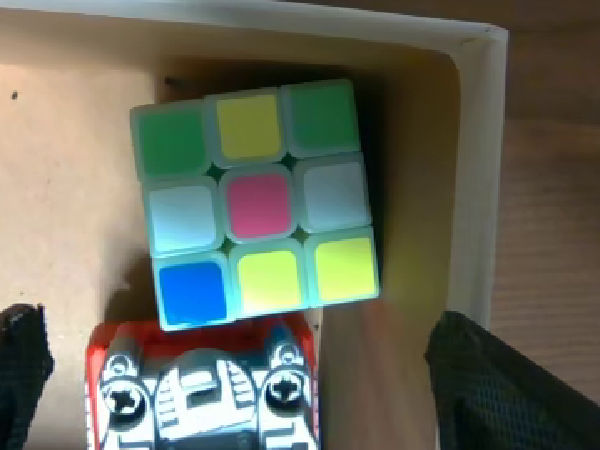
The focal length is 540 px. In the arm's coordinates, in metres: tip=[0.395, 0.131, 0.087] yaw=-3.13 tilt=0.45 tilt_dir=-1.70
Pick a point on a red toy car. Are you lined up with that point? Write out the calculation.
Red toy car: pixel (203, 393)
Spot straight below the gripper: (221, 300)
Offset right in the picture ≈ -0.004 m
Offset up in the picture ≈ -0.024 m
Picture right, in the arm's axes = (cos(yaw), sin(yaw)) = (cos(-3.13), sin(-3.13)) = (-1.000, -0.012)
Picture up, in the arm's axes = (-sin(yaw), cos(yaw)) = (0.012, -1.000)
Move = offset right × picture right + offset up × picture up = -0.004 × (-1.000, -0.012) + (-0.024) × (0.012, -1.000) = (0.004, 0.024) m
New position = tip + move = (0.395, 0.131) + (0.004, 0.024) = (0.399, 0.155) m
Length of the move = √(0.004² + 0.024²) = 0.024 m
Lined up (within 0.02 m)? 0.024 ≥ 0.02, so no
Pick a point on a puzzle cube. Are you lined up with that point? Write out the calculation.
Puzzle cube: pixel (258, 216)
Spot straight below the gripper: (221, 300)
Offset right in the picture ≈ 0.008 m
Offset up in the picture ≈ 0.021 m
Picture right, in the arm's axes = (cos(yaw), sin(yaw)) = (cos(-3.13), sin(-3.13)) = (-1.000, -0.012)
Picture up, in the arm's axes = (-sin(yaw), cos(yaw)) = (0.012, -1.000)
Move = offset right × picture right + offset up × picture up = 0.008 × (-1.000, -0.012) + 0.021 × (0.012, -1.000) = (-0.008, -0.021) m
New position = tip + move = (0.395, 0.131) + (-0.008, -0.021) = (0.387, 0.110) m
Length of the move = √((-0.008)² + (-0.021)²) = 0.022 m
Lined up (within 0.02 m)? 0.022 ≥ 0.02, so no
